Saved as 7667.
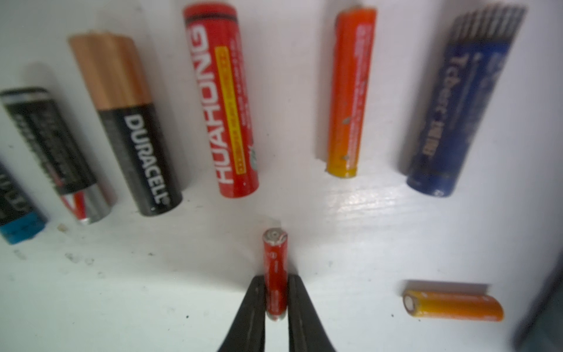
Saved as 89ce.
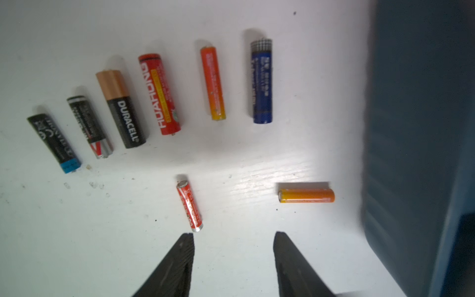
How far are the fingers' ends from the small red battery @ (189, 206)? 5.4 cm
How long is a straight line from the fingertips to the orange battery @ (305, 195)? 6.9 cm
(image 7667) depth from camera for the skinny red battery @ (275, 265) 8.1 cm
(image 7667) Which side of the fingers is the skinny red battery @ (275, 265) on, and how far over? Left by 0.2 cm
